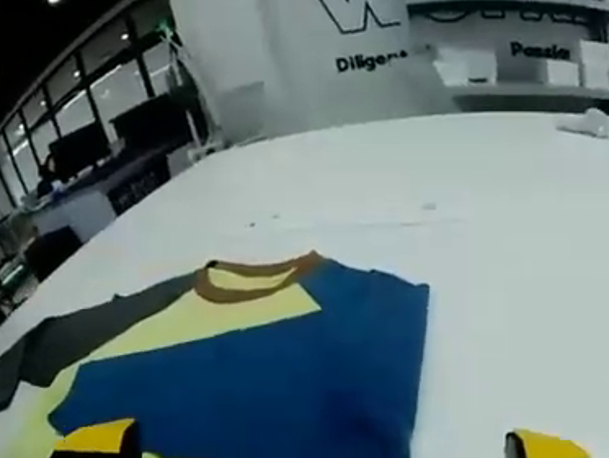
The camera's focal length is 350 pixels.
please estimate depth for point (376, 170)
21.3in
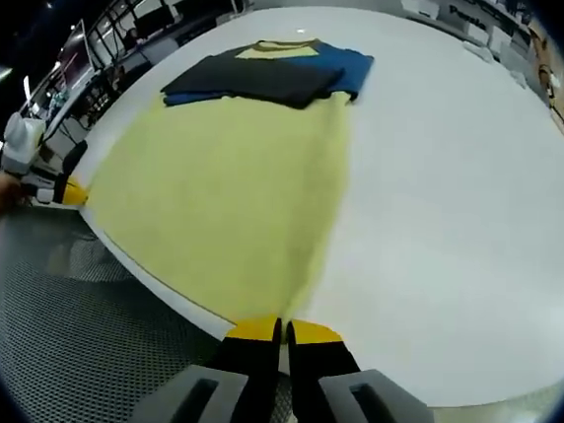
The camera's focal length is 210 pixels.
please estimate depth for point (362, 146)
6.6in
